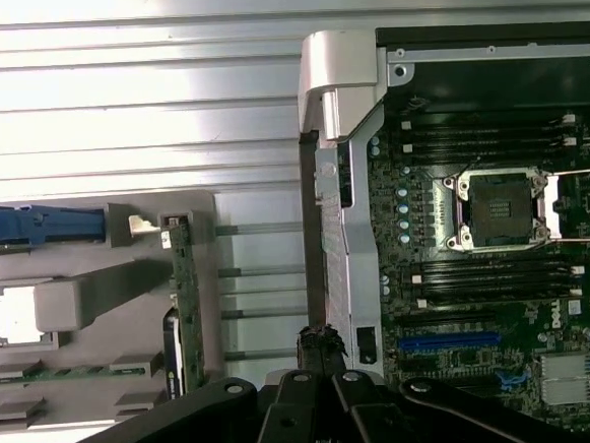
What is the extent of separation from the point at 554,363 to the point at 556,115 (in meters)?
0.227

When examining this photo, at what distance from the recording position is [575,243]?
36.2 centimetres

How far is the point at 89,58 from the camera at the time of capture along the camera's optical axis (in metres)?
0.377

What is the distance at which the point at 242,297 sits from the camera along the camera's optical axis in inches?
14.87

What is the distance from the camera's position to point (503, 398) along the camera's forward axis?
1.185 ft

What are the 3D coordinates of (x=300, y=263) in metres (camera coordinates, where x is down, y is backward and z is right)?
(0.040, -0.377, 0.005)

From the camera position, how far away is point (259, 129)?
1.235ft

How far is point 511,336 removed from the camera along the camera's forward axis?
0.362 metres

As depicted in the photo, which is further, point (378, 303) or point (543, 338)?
point (543, 338)

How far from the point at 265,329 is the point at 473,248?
0.678 ft

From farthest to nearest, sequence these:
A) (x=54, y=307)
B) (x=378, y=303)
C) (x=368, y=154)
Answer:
(x=368, y=154), (x=54, y=307), (x=378, y=303)

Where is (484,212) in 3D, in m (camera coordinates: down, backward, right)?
(-0.008, -0.360, 0.173)

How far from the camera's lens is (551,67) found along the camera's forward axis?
23.6 centimetres

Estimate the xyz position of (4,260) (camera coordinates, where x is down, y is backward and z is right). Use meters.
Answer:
(0.036, -0.368, -0.267)

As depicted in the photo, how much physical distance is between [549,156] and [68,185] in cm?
44.7

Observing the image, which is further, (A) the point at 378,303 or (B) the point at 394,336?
(B) the point at 394,336

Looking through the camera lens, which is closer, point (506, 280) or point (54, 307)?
point (54, 307)

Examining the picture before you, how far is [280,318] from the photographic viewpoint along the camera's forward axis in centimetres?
37.8

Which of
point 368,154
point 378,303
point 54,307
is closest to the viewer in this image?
point 378,303

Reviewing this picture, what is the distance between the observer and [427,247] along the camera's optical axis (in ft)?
1.183

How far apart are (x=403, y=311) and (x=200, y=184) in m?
0.221

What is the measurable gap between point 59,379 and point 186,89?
0.926ft

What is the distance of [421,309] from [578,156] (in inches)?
7.95
